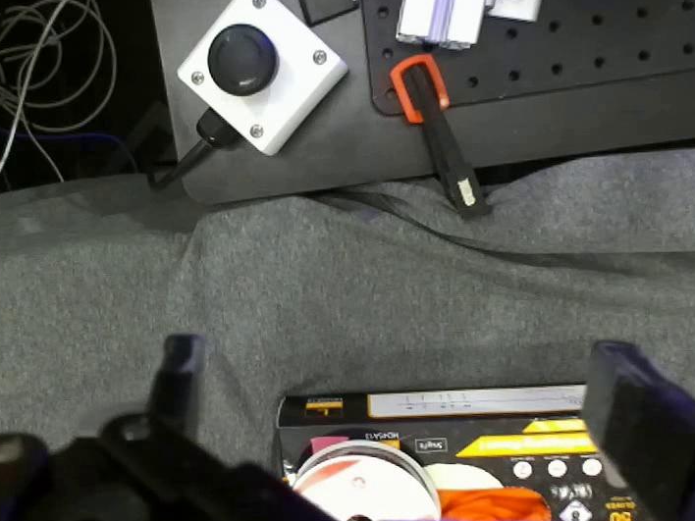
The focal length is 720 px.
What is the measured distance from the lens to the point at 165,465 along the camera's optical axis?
105mm

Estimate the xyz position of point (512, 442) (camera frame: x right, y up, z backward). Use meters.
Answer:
(0.106, -0.119, -0.478)

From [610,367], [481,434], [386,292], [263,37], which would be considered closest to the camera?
[610,367]

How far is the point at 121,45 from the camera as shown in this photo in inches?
50.68

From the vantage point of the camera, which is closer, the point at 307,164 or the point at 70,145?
the point at 307,164

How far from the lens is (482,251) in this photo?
50.9cm

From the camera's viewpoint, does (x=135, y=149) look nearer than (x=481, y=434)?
No

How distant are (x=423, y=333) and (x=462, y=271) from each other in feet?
0.173

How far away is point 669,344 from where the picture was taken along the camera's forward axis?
52.5 centimetres

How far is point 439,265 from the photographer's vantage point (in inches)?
20.42

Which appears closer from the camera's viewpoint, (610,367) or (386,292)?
(610,367)

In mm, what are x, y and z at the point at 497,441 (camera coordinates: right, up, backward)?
(96, -118, -478)

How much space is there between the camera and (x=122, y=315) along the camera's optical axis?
0.534 metres

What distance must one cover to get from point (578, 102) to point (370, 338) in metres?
0.210

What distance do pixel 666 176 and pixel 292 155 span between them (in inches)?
9.40

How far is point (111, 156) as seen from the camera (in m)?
1.324

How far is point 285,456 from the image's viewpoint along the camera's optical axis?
0.487 metres

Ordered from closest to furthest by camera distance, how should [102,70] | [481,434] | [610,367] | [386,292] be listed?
[610,367]
[481,434]
[386,292]
[102,70]

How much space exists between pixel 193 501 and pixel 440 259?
0.436 meters

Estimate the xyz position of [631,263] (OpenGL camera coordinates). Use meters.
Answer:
(0.188, -0.003, -0.508)

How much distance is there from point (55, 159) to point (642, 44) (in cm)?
112.7

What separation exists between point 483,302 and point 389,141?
5.21 inches

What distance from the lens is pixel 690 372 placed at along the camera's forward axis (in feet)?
1.734
